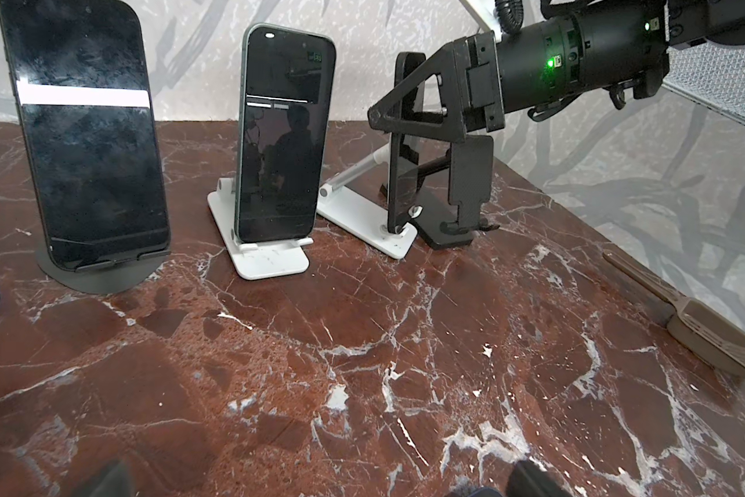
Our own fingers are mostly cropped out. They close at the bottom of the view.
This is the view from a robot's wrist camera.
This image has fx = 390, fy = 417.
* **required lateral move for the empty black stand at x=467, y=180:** right
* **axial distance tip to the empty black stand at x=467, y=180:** 34.8cm
